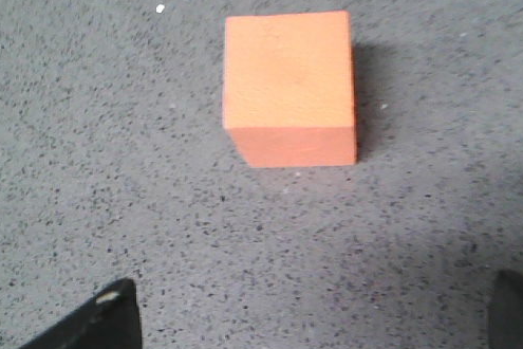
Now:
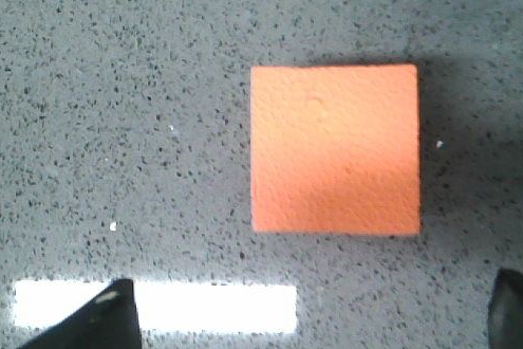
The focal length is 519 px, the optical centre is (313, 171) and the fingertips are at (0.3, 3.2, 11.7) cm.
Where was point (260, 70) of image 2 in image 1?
[232, 18]
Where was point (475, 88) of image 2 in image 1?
[410, 64]
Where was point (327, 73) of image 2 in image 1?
[281, 18]
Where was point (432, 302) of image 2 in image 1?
[384, 231]
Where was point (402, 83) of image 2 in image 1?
[335, 22]
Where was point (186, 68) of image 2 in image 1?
[184, 58]
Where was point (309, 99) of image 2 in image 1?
[268, 36]
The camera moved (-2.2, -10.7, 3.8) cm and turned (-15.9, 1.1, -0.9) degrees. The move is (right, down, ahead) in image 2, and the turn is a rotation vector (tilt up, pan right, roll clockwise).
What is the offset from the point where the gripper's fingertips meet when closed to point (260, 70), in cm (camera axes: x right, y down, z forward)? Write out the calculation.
Match in image 1: (232, 18)
Lens distortion: small
Corrected for the turn = (232, 18) rotated by (15.9, -1.1, 0.9) degrees = (214, -160)
Shift in y = -160 - 70 = -230 px
Pixels from centre = -160 - 171 = -331 px
Depth = (focal length * move down - pixels from centre * move ahead) / shift = (519 * (-10.7) - (-331) * 3.8) / (-230) = (-5553.3 - (-1257.8)) / (-230) = -4295.5 / (-230) = 18.7 cm
Right of the camera = (x - centre x) * depth / focal length = (260 - 313) * 18.7 / 519 = -1.9 cm
Down from the camera = (y - centre y) * depth / focal length = (70 - 171) * 18.7 / 519 = -3.6 cm
From the fingertips = (right, down, depth) - fingertips = (-1.9, -3.6, 18.7) - (0.3, 3.2, 11.7) = (-2.2, -6.8, 7.0) cm
Would closing now pinch that exact spot? no
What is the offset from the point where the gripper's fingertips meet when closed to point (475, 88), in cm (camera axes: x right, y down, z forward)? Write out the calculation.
Match in image 1: (410, 64)
Lens distortion: small
Corrected for the turn = (410, 64) rotated by (15.9, -1.1, 0.9) degrees = (412, -97)
Shift in y = -97 - 88 = -185 px
Pixels from centre = -97 - 171 = -268 px
Depth = (focal length * move down - pixels from centre * move ahead) / shift = (519 * (-10.7) - (-268) * 3.8) / (-185) = (-5553.3 - (-1018.4)) / (-185) = -4534.9 / (-185) = 24.5 cm
Right of the camera = (x - centre x) * depth / focal length = (475 - 313) * 24.5 / 519 = 7.6 cm
Down from the camera = (y - centre y) * depth / focal length = (88 - 171) * 24.5 / 519 = -3.9 cm
From the fingertips = (right, down, depth) - fingertips = (7.6, -3.9, 24.5) - (0.3, 3.2, 11.7) = (7.3, -7.1, 12.8) cm
Would closing now pinch that exact spot? no
